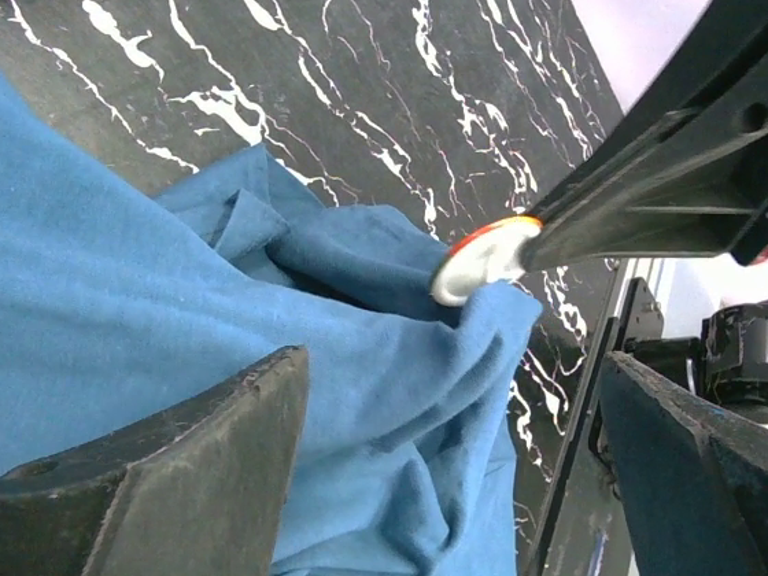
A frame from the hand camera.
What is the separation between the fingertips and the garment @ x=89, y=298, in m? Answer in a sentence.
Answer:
The distance from the fingertips to the garment @ x=89, y=298 is 0.088 metres.
